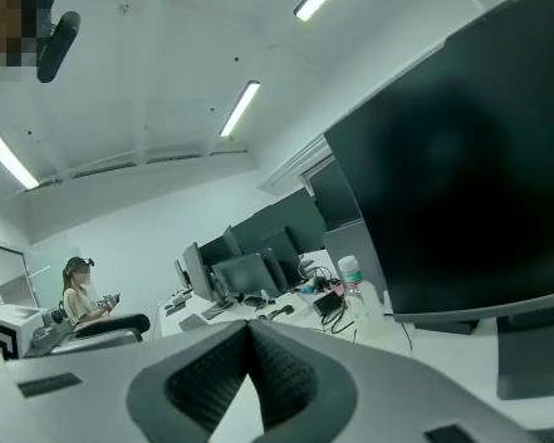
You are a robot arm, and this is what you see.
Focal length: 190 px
Please determine how far apart pixel x=391, y=329 and pixel x=235, y=94 are. Use metres. -> 3.70
the depth at pixel x=391, y=329 in metres? -> 0.38
As seen in the photo, which lies farther from the camera: pixel x=275, y=109 or pixel x=235, y=94? -> pixel x=275, y=109
